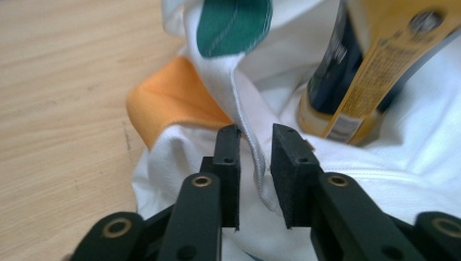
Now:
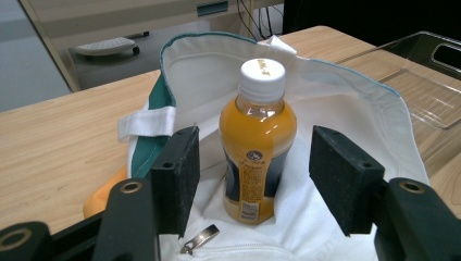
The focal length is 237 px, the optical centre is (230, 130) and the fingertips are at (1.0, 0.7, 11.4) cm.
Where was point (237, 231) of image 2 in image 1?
[343, 151]
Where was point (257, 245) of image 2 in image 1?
[379, 170]
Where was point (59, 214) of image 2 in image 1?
[93, 118]
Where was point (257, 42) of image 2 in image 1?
out of view
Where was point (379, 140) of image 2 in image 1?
out of view
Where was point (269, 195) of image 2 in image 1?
[380, 108]
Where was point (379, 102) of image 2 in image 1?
out of view
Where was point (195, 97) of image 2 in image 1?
out of view
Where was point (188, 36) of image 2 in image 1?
out of view
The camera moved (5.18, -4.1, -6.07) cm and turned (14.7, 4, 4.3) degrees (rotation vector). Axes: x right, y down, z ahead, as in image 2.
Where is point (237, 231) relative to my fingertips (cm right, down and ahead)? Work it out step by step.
In image 1: (343, 151)
Lens distortion: small
Corrected for the turn = (343, 151) rotated by (-14.7, -4, -4.3) degrees = (332, 205)
Shift in x = 332 − 237 = 95 px
Pixels from centre = 332 − 230 = 102 px
Depth = (focal length × move right − pixels from centre × move ahead) / shift = (237 × 5.18 − 102 × (-6.07)) / 95 = (1227.66 − (-619.14)) / 95 = 1846.8 / 95 = 19.4 cm
Right of the camera = (x − centre x) × depth / focal length = (237 − 230) × 19.4 / 237 = 0.6 cm
Down from the camera = (y − centre y) × depth / focal length = (231 − 130) × 19.4 / 237 = 8.3 cm
From the fingertips = (right, down, depth) − fingertips = (0.6, 8.3, 19.4) − (1.0, 0.7, 11.4) = (-0.4, 7.6, 8.0) cm
Between the fingers? no
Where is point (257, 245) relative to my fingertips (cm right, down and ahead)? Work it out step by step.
In image 1: (379, 170)
Lens distortion: small
Corrected for the turn = (379, 170) rotated by (-14.7, -4, -4.3) degrees = (371, 222)
Shift in x = 371 − 257 = 114 px
Pixels from centre = 371 − 230 = 141 px
Depth = (focal length × move right − pixels from centre × move ahead) / shift = (237 × 5.18 − 141 × (-6.07)) / 114 = (1227.66 − (-855.87)) / 114 = 2083.53 / 114 = 18.3 cm
Right of the camera = (x − centre x) × depth / focal length = (257 − 230) × 18.3 / 237 = 2.1 cm
Down from the camera = (y − centre y) × depth / focal length = (245 − 130) × 18.3 / 237 = 8.9 cm
From the fingertips = (right, down, depth) − fingertips = (2.1, 8.9, 18.3) − (1.0, 0.7, 11.4) = (1.1, 8.2, 6.9) cm
Between the fingers? no
